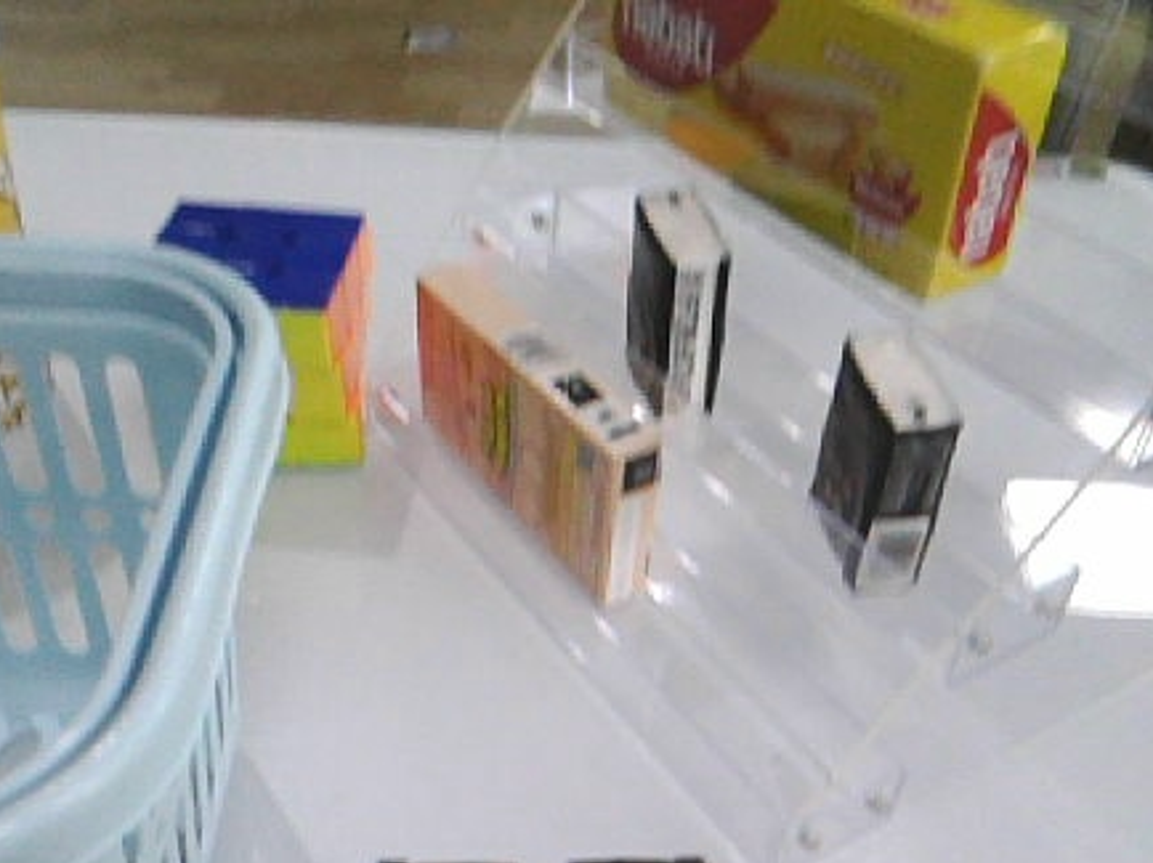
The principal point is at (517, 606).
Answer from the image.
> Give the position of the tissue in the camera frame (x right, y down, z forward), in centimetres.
[11.3, -4.5, 40.4]
